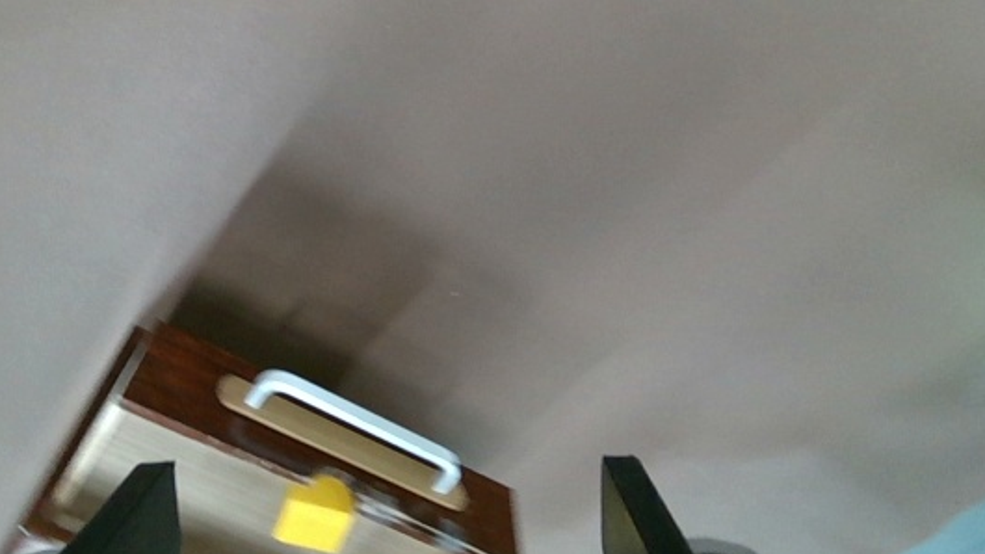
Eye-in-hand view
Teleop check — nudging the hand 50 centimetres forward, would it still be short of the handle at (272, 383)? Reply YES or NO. NO
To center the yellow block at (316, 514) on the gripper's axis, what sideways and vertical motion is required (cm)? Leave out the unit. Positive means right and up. (-7.7, -20.8)
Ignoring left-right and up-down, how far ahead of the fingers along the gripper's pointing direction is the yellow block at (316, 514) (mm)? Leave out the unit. 348
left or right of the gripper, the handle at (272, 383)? left
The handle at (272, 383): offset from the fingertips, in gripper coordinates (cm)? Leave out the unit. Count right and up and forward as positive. (-10.1, -9.8, 32.2)
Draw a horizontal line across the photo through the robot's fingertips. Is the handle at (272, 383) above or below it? above
